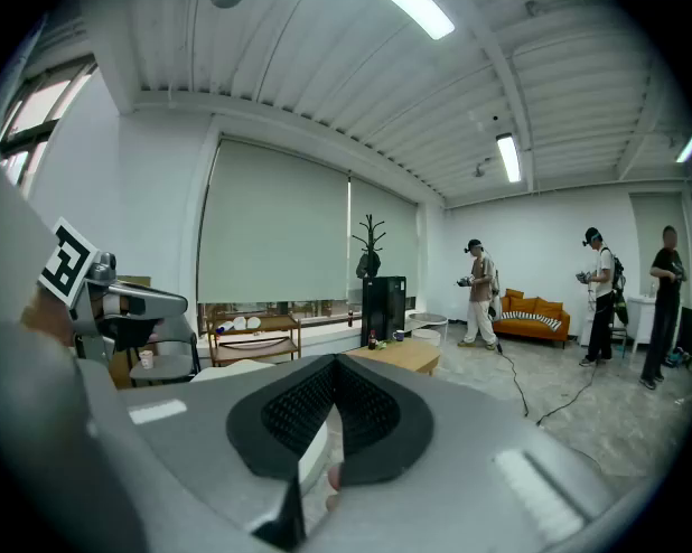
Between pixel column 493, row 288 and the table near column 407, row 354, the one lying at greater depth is pixel column 493, row 288.
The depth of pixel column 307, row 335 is six feet.
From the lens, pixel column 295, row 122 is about five feet away.
